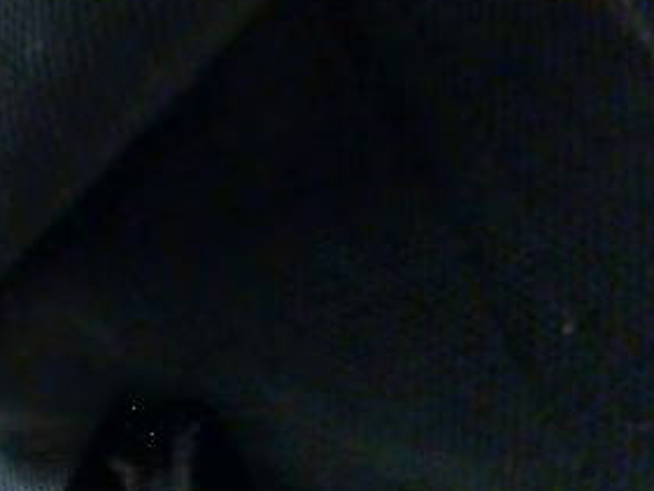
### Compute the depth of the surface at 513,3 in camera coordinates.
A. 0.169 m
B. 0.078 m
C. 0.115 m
B.

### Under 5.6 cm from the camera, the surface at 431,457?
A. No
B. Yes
A.

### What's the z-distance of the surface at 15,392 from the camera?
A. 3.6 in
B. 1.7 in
A.

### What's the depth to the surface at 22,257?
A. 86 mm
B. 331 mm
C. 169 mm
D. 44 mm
A.

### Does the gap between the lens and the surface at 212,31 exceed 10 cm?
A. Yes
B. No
B.

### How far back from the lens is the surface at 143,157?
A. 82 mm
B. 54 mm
A.

